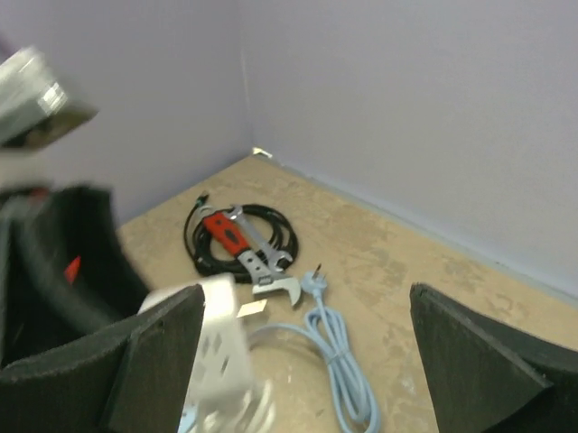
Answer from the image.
Quick one: depth of pixel [241, 378]?
Answer:
Somewhere near 22.0 cm.
Quick one: depth of pixel [405, 406]?
Answer:
Somewhere near 42.5 cm.
Quick one: depth of pixel [61, 164]?
Answer:
Somewhere near 61.6 cm.
Quick one: depth of pixel [204, 50]?
Answer:
Somewhere near 72.1 cm.
Quick one: depth of pixel [372, 281]?
Answer:
Somewhere near 56.7 cm.
Quick one: depth of pixel [559, 348]?
Answer:
Somewhere near 7.9 cm.
